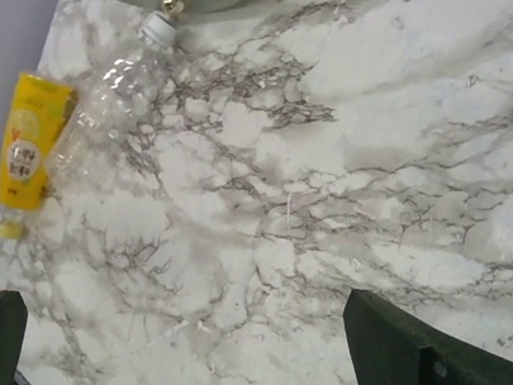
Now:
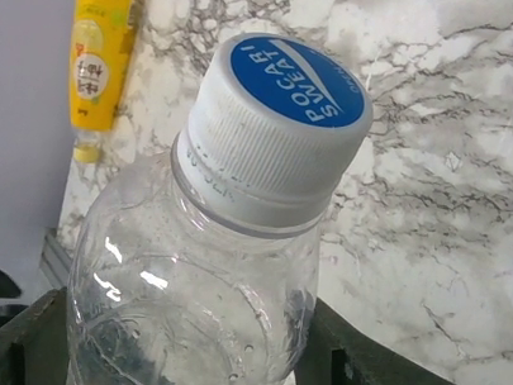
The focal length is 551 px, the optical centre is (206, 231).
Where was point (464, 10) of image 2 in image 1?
[362, 155]
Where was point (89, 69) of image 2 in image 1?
[22, 153]
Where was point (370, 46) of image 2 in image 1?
[291, 169]
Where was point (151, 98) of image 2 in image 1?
[82, 184]
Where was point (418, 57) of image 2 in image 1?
[329, 183]
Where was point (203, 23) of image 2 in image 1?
[139, 127]
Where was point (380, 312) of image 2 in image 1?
[301, 380]
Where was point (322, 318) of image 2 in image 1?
on the gripper
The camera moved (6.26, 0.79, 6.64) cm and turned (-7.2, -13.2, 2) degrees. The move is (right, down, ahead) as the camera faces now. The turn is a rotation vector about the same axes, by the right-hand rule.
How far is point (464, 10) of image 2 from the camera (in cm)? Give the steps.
In image 1: (362, 155)
Lens distortion: small
With the camera's turn undone = (362, 155) rotated by (7.2, 13.2, -2) degrees = (514, 62)
Parallax in y = 62 - 10 = 52 px
Pixels from centre = 62 - 231 = -169 px
Depth = (focal length * move down - pixels from centre * move ahead) / parallax = (551 * 0.79 - (-169) * 6.64) / 52 = (435.29 - (-1122.16)) / 52 = 1557.45 / 52 = 30.0 cm
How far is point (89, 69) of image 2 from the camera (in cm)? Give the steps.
In image 1: (22, 153)
Lens distortion: small
With the camera's turn undone = (22, 153) rotated by (7.2, 13.2, -2) degrees = (149, 90)
Parallax in x = 149 - 89 = 60 px
Pixels from centre = 149 - 206 = -57 px
Depth = (focal length * move right - pixels from centre * move ahead) / parallax = (551 * 6.26 - (-57) * 6.64) / 60 = (3449.26 - (-378.48)) / 60 = 3827.74 / 60 = 63.8 cm
